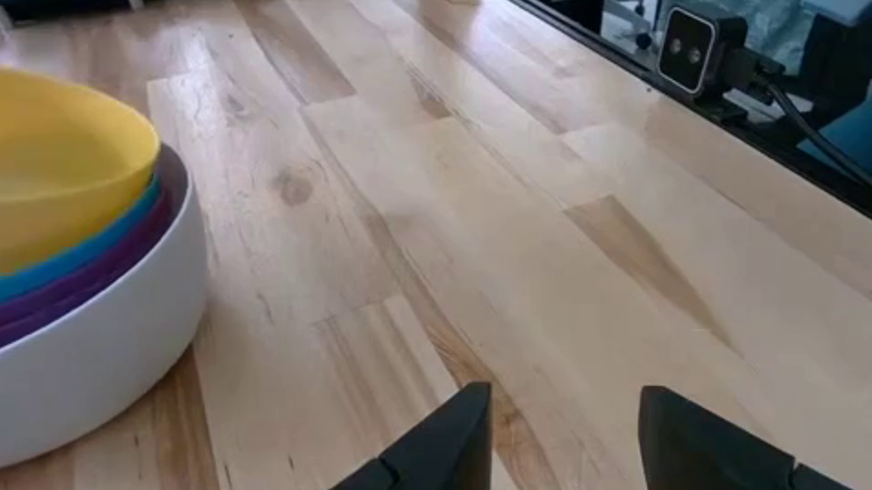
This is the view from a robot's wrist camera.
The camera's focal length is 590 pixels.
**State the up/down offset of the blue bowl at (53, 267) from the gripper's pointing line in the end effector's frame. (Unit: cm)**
up: 0.9 cm

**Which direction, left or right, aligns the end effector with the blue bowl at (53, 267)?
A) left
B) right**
A) left

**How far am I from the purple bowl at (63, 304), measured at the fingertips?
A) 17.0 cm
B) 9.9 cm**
A) 17.0 cm

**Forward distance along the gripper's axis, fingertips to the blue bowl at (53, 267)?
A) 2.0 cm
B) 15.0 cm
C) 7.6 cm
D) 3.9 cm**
C) 7.6 cm

